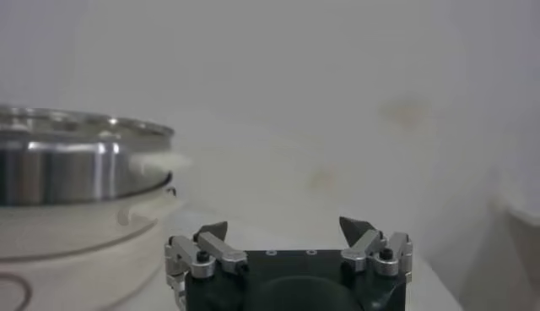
Work out whether the spot at (429, 87) or the steamer at (67, 170) is the more distant one.

the spot at (429, 87)

Which is farther out, the spot at (293, 255) or the spot at (280, 172)?

the spot at (280, 172)

I want the one farther from the camera, the spot at (19, 95) or the spot at (456, 199).

the spot at (19, 95)

The steamer at (67, 170) is how far from the spot at (520, 226)? Answer in mm.

813 millimetres

Give the 3D distance separating the spot at (280, 172) and the spot at (456, 199). Answer in mm.

394 millimetres

Find the real distance, not the image one, between the spot at (19, 95) and the spot at (429, 87). Answer in mm.

1065 millimetres

Guess how far the spot at (432, 150) is from the lens. Answer in mm.

600 millimetres

Is the spot at (520, 226) in excess of 280 millimetres from the lens? (Y/N)

Y

